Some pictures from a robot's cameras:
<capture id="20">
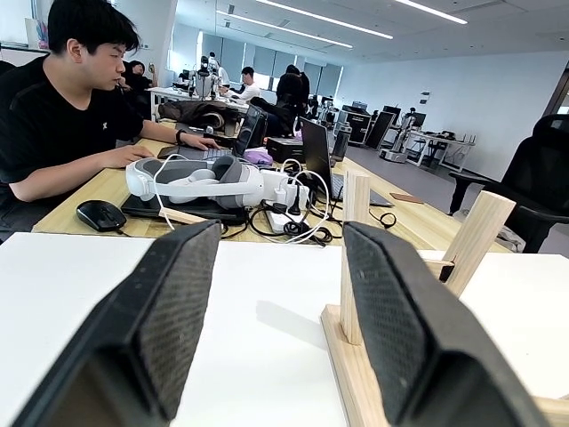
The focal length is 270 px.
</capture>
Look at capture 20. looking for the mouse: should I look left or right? left
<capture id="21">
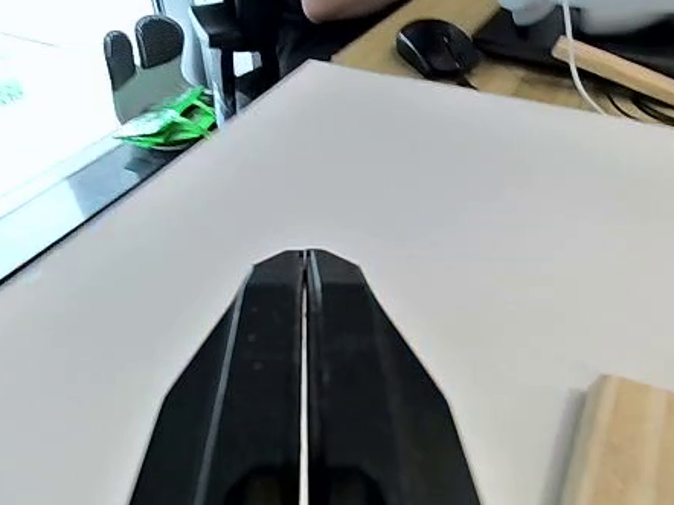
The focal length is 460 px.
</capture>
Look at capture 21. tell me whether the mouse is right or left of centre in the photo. right
